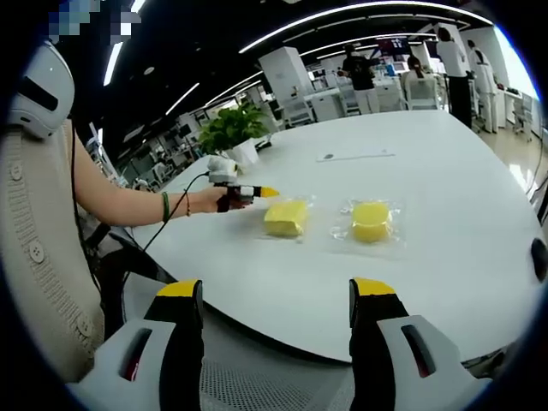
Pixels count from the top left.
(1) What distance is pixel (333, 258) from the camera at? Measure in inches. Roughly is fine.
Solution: 12 in or so.
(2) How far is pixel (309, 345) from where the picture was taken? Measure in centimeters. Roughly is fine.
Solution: Somewhere near 20 cm.
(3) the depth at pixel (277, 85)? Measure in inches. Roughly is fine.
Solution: Roughly 190 in.
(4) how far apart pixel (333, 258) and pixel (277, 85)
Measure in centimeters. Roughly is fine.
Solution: Straight line: 590 cm.
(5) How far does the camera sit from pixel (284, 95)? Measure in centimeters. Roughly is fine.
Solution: Roughly 495 cm.
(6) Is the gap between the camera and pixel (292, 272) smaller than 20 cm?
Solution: no
